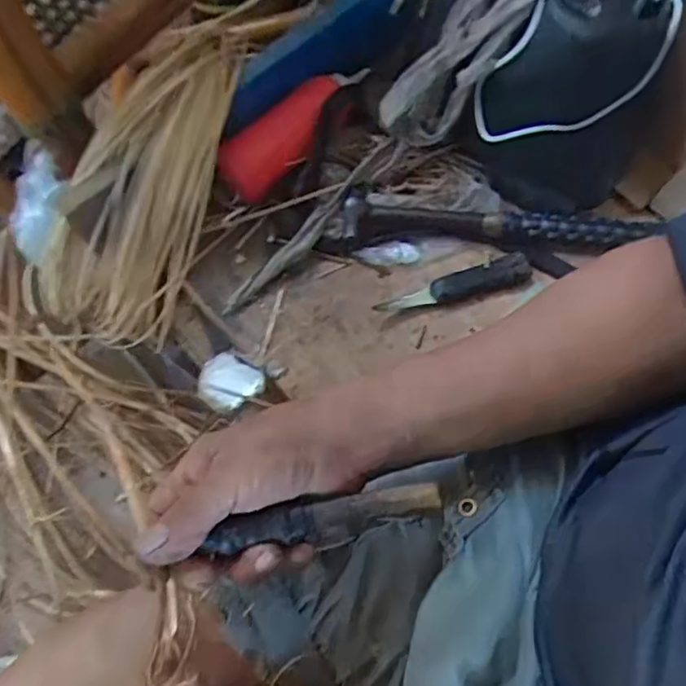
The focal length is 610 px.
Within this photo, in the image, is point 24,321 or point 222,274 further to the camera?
point 24,321

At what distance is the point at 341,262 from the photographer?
1.804ft

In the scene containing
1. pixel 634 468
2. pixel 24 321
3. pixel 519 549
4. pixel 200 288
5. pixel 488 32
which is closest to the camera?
pixel 634 468

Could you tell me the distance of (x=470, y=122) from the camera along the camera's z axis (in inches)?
20.84

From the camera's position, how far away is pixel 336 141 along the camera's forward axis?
1.827ft

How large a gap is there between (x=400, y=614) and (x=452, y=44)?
42.5 cm

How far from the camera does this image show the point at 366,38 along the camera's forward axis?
587 mm

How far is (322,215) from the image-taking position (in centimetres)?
54.7

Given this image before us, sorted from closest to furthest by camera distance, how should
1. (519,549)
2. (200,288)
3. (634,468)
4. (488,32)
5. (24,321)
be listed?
(634,468), (519,549), (488,32), (200,288), (24,321)

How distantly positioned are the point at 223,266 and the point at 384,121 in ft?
0.619

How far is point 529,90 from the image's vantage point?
1.586 feet

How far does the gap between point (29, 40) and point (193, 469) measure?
0.354 m

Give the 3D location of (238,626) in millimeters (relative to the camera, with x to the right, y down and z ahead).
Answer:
(-64, 173, 370)

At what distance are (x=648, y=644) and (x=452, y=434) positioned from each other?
0.129 metres

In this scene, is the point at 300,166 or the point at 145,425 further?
the point at 145,425

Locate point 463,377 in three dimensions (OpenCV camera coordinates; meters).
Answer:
(0.063, 0.018, 0.318)

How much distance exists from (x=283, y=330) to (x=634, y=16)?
1.270ft

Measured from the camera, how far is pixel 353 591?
1.202 feet

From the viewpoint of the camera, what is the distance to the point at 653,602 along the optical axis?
230 mm

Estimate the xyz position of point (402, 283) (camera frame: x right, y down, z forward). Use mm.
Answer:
(53, -54, 549)

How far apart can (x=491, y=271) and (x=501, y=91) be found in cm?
14.7

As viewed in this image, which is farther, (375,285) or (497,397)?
(375,285)

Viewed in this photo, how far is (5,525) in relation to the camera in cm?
75.3
